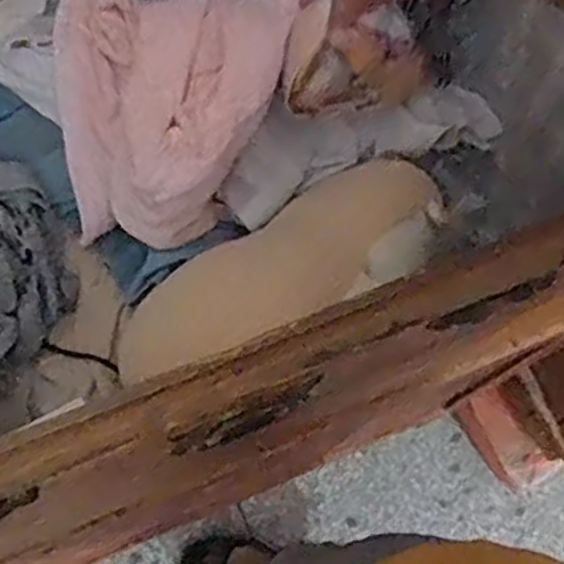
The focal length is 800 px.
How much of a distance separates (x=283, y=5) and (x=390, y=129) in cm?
12.2

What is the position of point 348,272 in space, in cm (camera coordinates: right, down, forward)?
(4.3, -0.6, 52.1)

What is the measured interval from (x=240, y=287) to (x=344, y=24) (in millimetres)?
180

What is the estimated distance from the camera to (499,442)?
3.813 feet

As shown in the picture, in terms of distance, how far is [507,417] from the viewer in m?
1.15

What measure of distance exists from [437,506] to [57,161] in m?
0.85

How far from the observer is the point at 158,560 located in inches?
45.31

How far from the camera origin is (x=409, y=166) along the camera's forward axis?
574 millimetres

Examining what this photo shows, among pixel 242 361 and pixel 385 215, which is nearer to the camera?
pixel 242 361

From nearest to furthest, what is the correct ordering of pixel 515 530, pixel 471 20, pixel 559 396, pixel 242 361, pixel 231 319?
pixel 242 361 → pixel 231 319 → pixel 471 20 → pixel 559 396 → pixel 515 530

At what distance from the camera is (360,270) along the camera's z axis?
0.52m

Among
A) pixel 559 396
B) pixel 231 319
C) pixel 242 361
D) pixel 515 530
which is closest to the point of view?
pixel 242 361

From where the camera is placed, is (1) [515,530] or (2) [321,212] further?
(1) [515,530]

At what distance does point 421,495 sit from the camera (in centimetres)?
121.3

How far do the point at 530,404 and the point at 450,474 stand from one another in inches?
9.65

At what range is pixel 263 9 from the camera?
525 mm

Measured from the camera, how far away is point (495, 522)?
121.6cm

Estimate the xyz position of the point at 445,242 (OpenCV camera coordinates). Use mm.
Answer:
(108, -26, 536)

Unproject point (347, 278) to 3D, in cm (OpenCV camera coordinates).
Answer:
(4.2, -0.2, 52.0)

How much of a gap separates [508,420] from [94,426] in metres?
0.92

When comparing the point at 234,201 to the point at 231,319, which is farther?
the point at 234,201

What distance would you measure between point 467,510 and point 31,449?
100.6 cm

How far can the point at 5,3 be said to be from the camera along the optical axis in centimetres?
59.7
